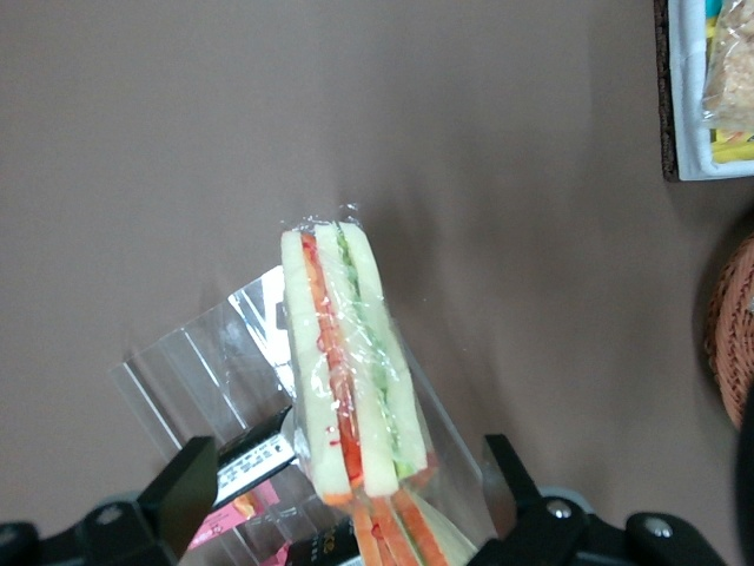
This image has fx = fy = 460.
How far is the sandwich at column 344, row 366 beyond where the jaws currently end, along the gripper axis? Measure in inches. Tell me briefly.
Looks like 1.9 in.
